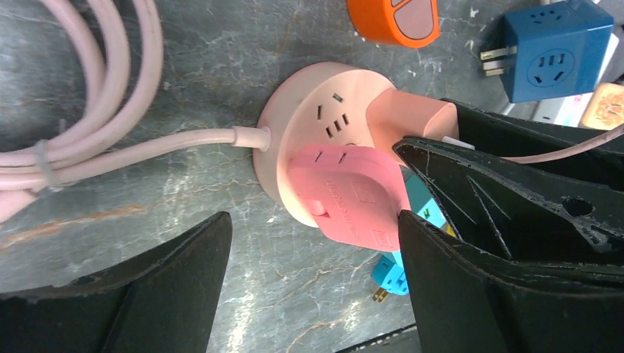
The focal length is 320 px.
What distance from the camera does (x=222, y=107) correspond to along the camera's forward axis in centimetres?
16.6

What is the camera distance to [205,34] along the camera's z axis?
14.8 cm

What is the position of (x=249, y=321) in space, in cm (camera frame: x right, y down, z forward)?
(-5.2, 11.0, 24.3)

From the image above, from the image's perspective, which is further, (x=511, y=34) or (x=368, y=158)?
(x=511, y=34)

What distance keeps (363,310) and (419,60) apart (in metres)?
0.26

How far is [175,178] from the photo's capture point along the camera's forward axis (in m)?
0.17

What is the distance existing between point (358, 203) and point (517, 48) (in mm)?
196

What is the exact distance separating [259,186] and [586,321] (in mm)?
170

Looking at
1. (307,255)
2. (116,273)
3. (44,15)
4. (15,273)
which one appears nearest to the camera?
(116,273)

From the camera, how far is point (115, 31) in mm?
119

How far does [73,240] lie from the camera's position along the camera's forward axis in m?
0.15

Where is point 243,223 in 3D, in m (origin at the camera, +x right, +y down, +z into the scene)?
(-0.047, 0.029, 0.203)

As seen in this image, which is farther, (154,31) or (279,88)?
(279,88)

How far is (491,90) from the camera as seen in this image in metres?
0.32

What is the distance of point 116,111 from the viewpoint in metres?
0.13

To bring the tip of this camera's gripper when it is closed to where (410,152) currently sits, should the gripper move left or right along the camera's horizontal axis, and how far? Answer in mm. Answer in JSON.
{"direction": "right", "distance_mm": 51}

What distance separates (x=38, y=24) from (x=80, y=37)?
0.49 inches

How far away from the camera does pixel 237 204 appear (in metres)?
0.20

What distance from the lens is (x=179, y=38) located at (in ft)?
0.47

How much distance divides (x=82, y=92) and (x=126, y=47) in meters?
0.03

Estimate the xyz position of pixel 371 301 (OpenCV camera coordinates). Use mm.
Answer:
(60, 134, 344)

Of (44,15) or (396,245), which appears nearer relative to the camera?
(44,15)

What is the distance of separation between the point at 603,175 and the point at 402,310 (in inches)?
12.38

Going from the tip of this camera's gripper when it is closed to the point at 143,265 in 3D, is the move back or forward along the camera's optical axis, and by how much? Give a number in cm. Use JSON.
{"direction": "back", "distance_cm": 6.5}

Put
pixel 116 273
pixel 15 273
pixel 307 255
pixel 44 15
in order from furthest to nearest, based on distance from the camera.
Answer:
pixel 307 255, pixel 15 273, pixel 44 15, pixel 116 273

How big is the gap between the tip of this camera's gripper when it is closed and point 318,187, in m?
0.02

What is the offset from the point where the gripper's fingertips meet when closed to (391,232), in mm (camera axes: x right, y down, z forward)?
(39, 8, 7)
